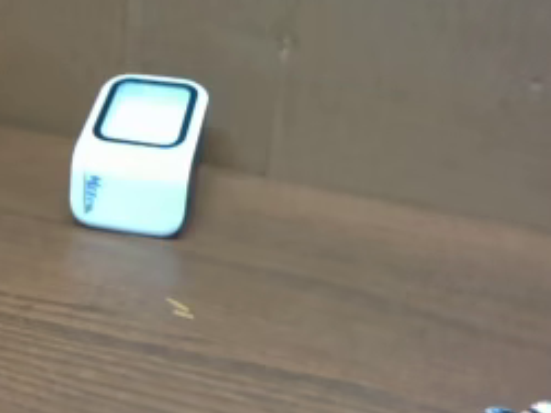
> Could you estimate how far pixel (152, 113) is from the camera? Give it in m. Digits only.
0.557
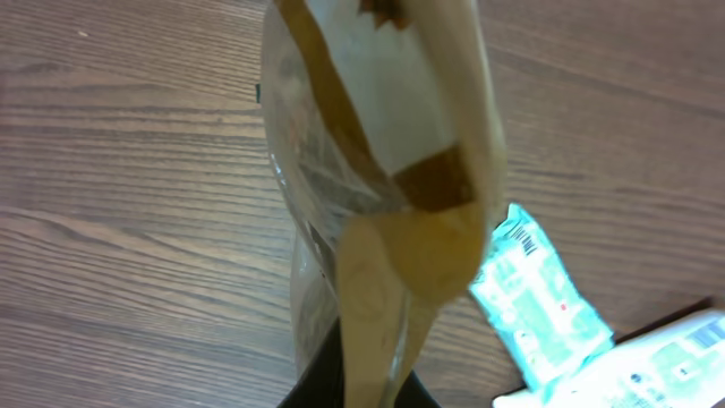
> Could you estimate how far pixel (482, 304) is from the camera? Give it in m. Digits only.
0.286
